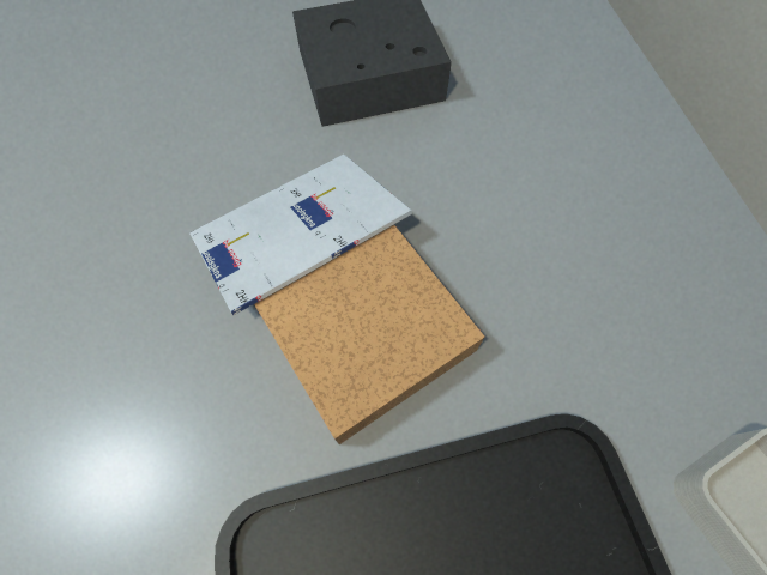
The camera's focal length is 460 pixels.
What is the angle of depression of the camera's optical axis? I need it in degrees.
64
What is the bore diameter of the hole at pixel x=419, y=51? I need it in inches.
0.4
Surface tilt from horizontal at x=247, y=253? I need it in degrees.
18
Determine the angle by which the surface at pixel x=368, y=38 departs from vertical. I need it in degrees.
90
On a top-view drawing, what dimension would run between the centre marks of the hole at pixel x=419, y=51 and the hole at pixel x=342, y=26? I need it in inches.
2.7
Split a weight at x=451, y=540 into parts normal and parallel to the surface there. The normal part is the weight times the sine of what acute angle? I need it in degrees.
90
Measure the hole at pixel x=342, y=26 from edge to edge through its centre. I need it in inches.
0.8
